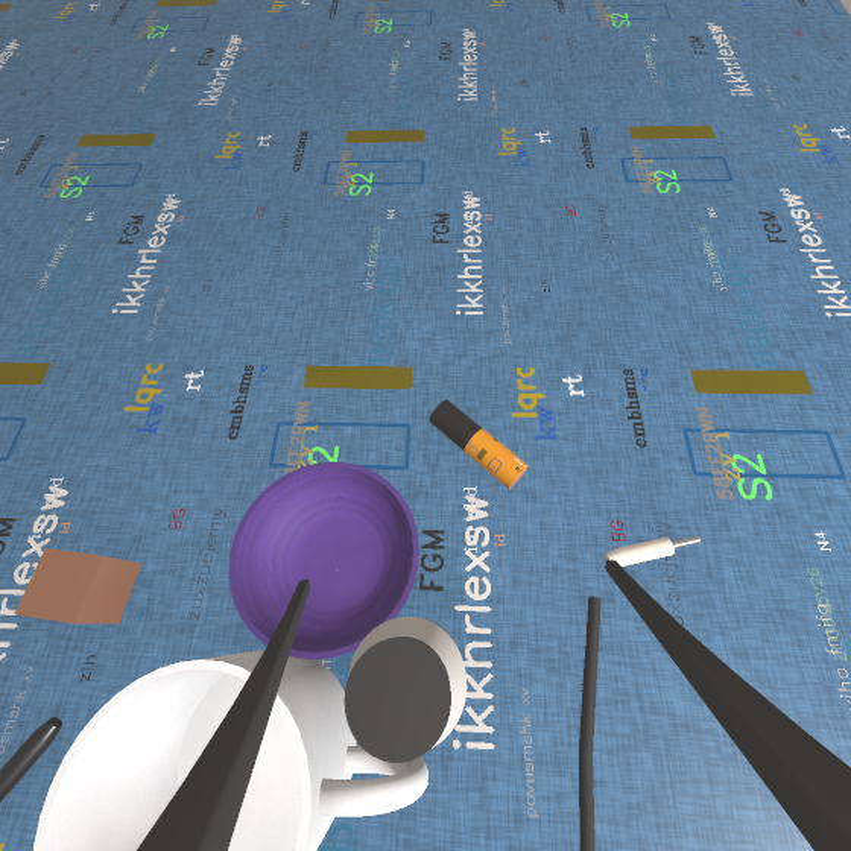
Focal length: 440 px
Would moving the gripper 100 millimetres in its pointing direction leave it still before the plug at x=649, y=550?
No
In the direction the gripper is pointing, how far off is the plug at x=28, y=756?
Around 40 millimetres
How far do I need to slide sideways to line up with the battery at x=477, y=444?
25 millimetres to the right
